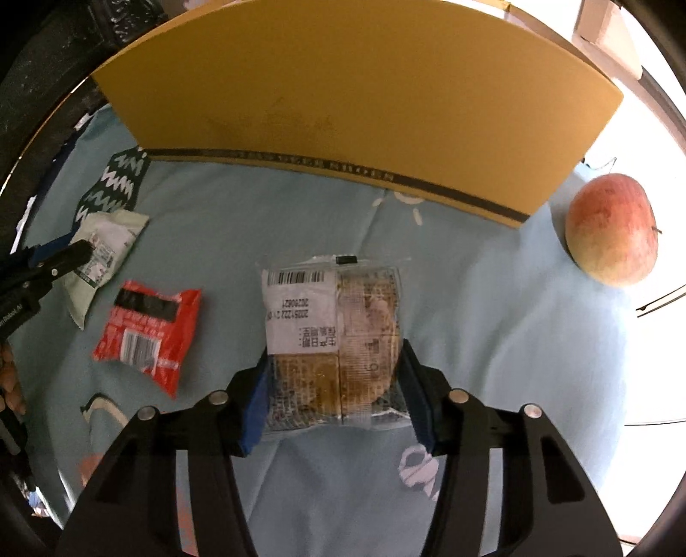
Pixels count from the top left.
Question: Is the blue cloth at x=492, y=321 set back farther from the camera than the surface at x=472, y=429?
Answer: Yes

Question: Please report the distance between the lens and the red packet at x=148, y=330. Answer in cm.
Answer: 11.2 centimeters, roughly.

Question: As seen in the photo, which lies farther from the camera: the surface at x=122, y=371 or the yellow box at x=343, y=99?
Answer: The surface at x=122, y=371, I'd say.

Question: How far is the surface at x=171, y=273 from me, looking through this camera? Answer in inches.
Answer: Maybe 5.7 inches.

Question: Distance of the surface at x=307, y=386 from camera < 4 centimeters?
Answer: No

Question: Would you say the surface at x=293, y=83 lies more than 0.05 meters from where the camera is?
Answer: Yes

